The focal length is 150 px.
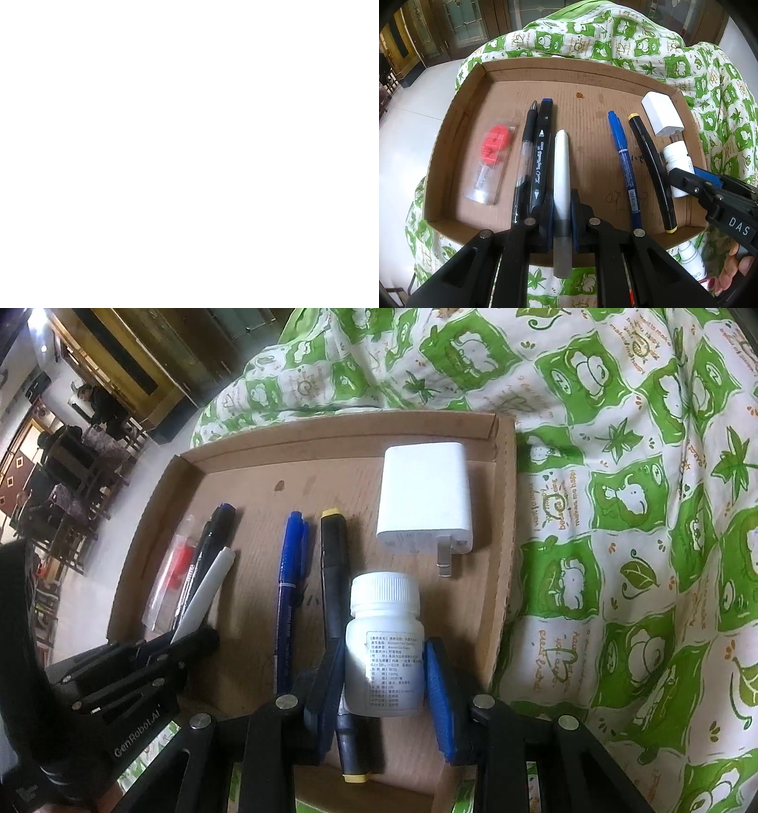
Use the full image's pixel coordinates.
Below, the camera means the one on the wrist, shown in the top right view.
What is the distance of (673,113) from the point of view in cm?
14.4

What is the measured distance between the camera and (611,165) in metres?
0.141

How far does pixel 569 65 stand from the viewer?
0.159m

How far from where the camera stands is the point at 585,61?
0.501 ft

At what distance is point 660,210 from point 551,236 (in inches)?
4.87

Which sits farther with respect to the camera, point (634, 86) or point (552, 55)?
point (552, 55)

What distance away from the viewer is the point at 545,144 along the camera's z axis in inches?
5.07

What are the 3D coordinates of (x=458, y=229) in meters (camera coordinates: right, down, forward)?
(-0.096, 0.067, 0.097)

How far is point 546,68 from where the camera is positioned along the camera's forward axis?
0.164 meters

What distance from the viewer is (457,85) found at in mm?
232

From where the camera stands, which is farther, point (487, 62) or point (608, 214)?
point (487, 62)

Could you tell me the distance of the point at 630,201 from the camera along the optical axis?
125mm

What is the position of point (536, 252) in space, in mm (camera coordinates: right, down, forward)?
(-14, 53, 67)

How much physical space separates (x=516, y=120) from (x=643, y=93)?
183 millimetres

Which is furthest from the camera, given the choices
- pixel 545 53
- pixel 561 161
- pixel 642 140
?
pixel 545 53

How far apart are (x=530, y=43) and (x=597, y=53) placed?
10.9 cm

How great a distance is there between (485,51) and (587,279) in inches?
13.72
